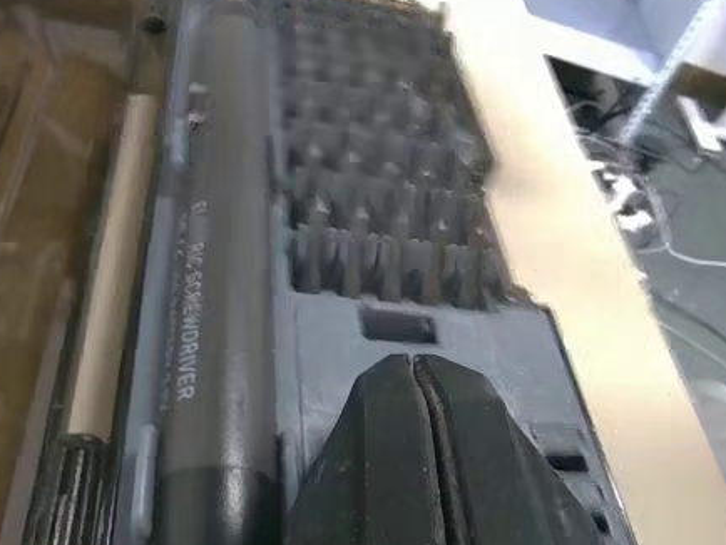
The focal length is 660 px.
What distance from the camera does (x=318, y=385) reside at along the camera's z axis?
0.343 ft

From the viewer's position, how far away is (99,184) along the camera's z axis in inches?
5.42

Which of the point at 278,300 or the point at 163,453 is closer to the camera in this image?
the point at 163,453

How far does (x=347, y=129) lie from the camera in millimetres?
154

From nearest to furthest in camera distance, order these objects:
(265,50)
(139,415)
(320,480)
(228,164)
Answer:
(320,480), (139,415), (228,164), (265,50)

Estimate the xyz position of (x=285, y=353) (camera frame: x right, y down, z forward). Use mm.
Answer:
(-12, 13, 106)

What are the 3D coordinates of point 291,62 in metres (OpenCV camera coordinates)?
(-0.018, -0.052, 0.170)

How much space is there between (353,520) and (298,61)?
13.6 centimetres

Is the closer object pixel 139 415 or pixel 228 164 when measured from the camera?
pixel 139 415

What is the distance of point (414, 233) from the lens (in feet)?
0.461

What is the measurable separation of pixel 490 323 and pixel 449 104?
0.255 feet

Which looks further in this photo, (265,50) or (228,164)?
(265,50)

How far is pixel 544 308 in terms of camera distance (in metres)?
0.133

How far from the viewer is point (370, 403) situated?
0.261ft

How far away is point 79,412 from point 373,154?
8.6 cm

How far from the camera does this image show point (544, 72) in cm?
24.8

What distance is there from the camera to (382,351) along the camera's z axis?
11.3 cm

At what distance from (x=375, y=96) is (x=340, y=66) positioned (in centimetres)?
1.6

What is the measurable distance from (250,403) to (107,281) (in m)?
0.041

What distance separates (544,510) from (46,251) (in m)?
0.102

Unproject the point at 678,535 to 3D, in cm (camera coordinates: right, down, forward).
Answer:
(6.1, 5.1, 12.4)

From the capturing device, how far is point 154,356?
3.92 inches

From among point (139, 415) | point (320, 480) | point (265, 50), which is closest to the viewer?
point (320, 480)
